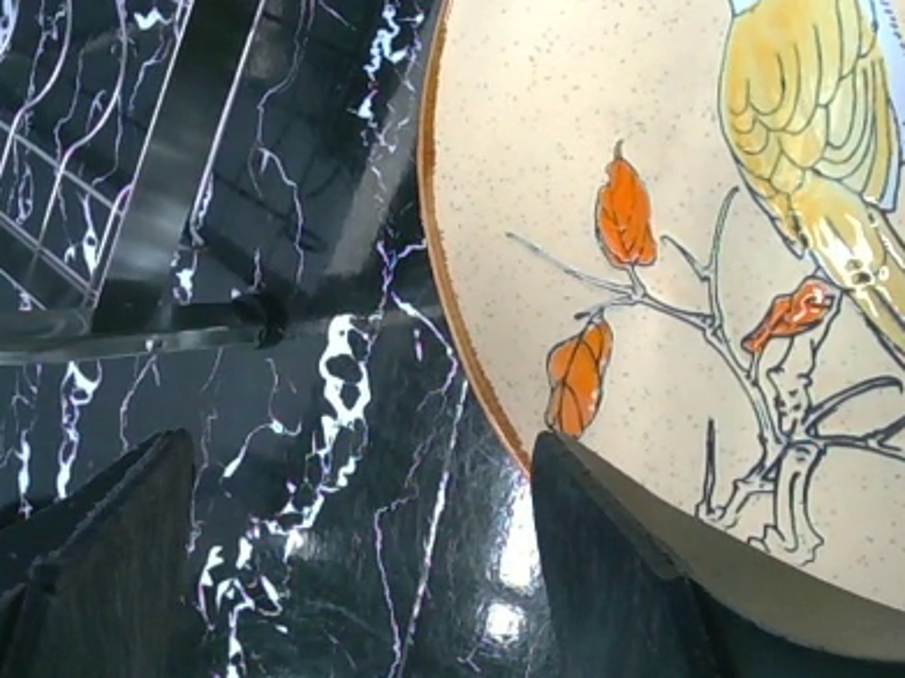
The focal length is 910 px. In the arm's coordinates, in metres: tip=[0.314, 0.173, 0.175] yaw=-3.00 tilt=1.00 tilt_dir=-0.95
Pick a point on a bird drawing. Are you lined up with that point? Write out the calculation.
Bird drawing: at (827, 91)
Where the gripper would land if it went straight down: (553, 406)
Error right in the picture ≈ 0.058 m
Error up in the picture ≈ 0.065 m
Picture right, in the arm's axes = (cos(yaw), sin(yaw)) = (cos(-3.00), sin(-3.00)) = (-0.990, -0.141)
Picture up, in the arm's axes = (-sin(yaw), cos(yaw)) = (0.141, -0.990)
Move = error right × picture right + error up × picture up = 0.058 × (-0.990, -0.141) + 0.065 × (0.141, -0.990) = (-0.048, -0.073) m
Goal = tip + move = (0.314, 0.173) + (-0.048, -0.073) = (0.266, 0.100) m
Length of the move = √((-0.048)² + (-0.073)²) = 0.087 m
Lined up (within 0.02 m)? 0.087 ≥ 0.02, so no
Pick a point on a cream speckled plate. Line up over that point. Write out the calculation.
Cream speckled plate: at (760, 230)
Where the gripper would land if it went straight down: (553, 406)
Error right in the picture ≈ 0.045 m
Error up in the picture ≈ 0.039 m
Picture right, in the arm's axes = (cos(yaw), sin(yaw)) = (cos(-3.00), sin(-3.00)) = (-0.990, -0.141)
Picture up, in the arm's axes = (-sin(yaw), cos(yaw)) = (0.141, -0.990)
Move = error right × picture right + error up × picture up = 0.045 × (-0.990, -0.141) + 0.039 × (0.141, -0.990) = (-0.039, -0.045) m
Goal = tip + move = (0.314, 0.173) + (-0.039, -0.045) = (0.275, 0.128) m
Length of the move = √((-0.039)² + (-0.045)²) = 0.060 m
Already lined up (within 0.02 m)? 0.060 ≥ 0.02, so no
